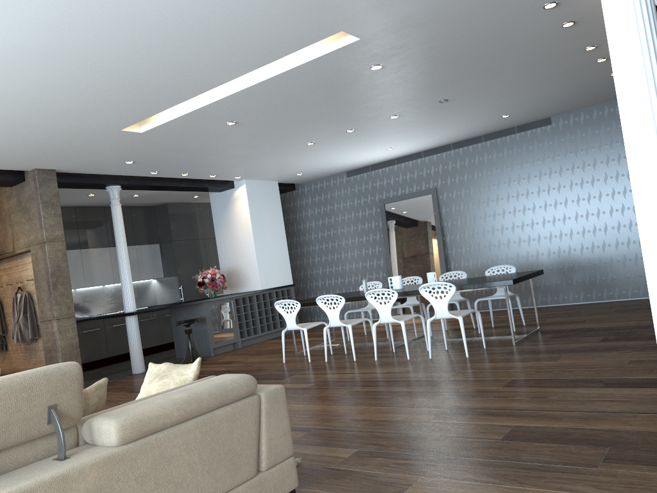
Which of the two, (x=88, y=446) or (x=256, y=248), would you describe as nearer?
(x=88, y=446)

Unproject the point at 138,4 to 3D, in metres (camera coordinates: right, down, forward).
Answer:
(-1.21, -1.54, 3.63)

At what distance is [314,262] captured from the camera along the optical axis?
1198 cm

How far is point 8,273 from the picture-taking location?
8.20 m

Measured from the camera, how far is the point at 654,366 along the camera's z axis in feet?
14.8

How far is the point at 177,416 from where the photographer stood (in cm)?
244

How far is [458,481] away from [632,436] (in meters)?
1.05

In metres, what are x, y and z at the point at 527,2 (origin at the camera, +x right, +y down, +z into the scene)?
(1.57, -1.93, 4.50)

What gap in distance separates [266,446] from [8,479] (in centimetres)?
118

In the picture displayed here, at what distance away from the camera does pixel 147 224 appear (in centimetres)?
1188

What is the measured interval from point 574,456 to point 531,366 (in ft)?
7.38

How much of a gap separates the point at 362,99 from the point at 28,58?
11.5ft

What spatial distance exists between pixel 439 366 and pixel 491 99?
3641mm

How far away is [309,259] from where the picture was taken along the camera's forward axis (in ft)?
39.5

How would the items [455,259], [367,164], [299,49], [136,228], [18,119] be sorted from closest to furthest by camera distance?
[299,49]
[18,119]
[455,259]
[367,164]
[136,228]

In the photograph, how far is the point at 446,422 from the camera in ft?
12.7

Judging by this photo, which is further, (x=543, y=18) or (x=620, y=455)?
(x=543, y=18)

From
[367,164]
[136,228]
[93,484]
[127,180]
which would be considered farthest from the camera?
[136,228]

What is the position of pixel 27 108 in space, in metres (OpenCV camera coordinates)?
(-2.73, -1.25, 5.17)

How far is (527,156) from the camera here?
9294mm

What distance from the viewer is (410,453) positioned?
3370mm

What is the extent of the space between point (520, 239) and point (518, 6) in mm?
5466

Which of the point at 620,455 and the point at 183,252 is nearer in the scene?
the point at 620,455
